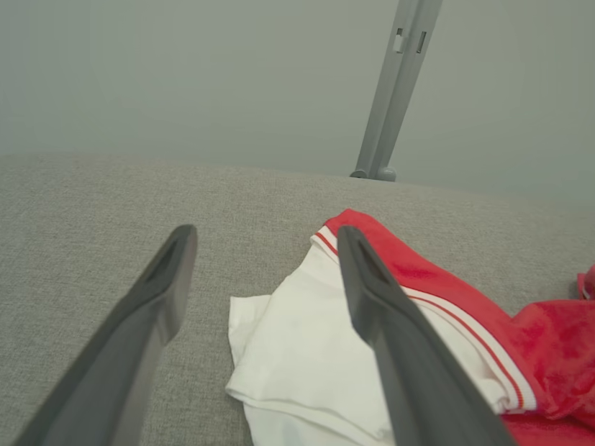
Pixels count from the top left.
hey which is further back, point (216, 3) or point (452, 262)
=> Point (216, 3), by depth.
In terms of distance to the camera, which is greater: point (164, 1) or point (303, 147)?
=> The farther one is point (303, 147).
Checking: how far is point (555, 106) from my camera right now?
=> It's roughly 69.4cm from the lens.
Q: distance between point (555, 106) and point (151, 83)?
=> Just about 75.1cm.
